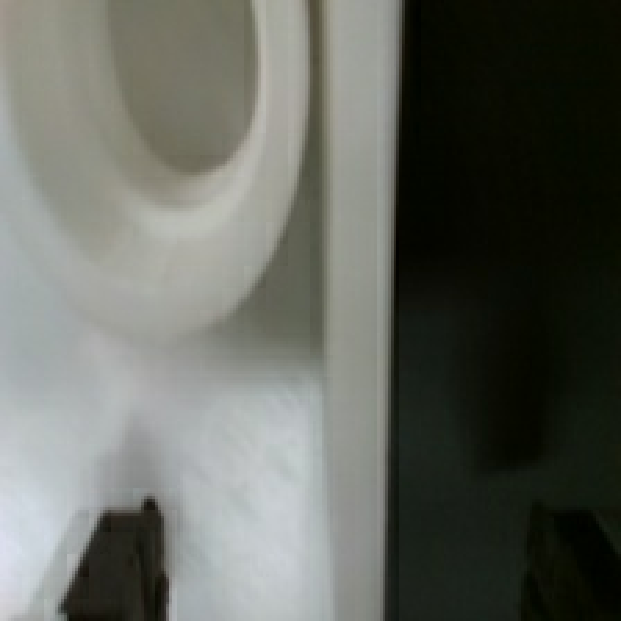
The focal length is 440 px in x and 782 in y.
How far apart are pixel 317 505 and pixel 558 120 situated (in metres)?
0.061

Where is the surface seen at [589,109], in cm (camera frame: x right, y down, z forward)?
(4.8, -1.9, 7.7)

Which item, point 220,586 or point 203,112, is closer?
point 203,112

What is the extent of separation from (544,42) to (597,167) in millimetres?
17

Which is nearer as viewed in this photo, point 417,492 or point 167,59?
point 167,59

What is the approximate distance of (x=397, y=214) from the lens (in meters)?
0.079

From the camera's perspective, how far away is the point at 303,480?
90 millimetres

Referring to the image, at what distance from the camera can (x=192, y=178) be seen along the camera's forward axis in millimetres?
72

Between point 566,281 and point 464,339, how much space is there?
0.020 meters

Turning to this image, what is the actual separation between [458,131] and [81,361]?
72 millimetres

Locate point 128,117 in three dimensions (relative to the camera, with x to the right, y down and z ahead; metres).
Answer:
(-0.030, -0.017, 0.071)

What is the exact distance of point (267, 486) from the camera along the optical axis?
9.0 centimetres

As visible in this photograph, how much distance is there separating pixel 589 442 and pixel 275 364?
67mm

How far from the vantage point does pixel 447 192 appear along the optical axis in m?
0.079

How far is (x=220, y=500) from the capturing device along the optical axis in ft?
0.294

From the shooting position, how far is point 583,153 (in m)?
0.079

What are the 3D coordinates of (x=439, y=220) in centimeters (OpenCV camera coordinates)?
(2.3, -0.9, 8.0)

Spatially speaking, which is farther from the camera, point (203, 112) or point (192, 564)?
point (192, 564)

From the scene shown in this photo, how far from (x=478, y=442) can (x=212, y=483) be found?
0.180 ft

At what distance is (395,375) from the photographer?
86 millimetres

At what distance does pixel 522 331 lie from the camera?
86 mm
